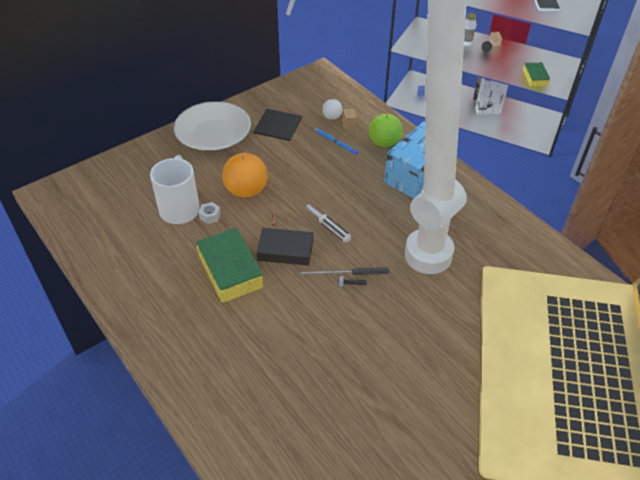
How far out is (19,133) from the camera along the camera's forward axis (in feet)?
4.529

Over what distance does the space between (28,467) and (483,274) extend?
4.159 ft

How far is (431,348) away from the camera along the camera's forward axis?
100.9 centimetres

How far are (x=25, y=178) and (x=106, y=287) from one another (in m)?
0.516

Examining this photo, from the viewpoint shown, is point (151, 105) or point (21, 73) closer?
point (21, 73)

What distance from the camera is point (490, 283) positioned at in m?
1.075

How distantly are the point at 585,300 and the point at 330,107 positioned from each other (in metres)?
0.598

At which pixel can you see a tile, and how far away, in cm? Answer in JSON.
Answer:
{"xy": [277, 124], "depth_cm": 134.7}

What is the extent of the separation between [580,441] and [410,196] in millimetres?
504

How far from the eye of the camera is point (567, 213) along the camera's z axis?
229.2cm

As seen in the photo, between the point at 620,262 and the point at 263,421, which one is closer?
the point at 263,421

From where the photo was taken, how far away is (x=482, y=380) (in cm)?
96.0

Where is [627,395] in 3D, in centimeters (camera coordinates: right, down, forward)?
(42.7, 21.6, 94.4)

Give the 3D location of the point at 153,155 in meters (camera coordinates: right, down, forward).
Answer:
(-0.316, -0.160, 1.291)

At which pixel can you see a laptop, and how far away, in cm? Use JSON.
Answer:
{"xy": [558, 377], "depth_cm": 96.3}

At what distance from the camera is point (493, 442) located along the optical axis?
0.898 metres

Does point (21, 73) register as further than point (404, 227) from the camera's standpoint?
Yes

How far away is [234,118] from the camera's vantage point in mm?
1349

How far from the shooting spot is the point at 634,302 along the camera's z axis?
1052mm
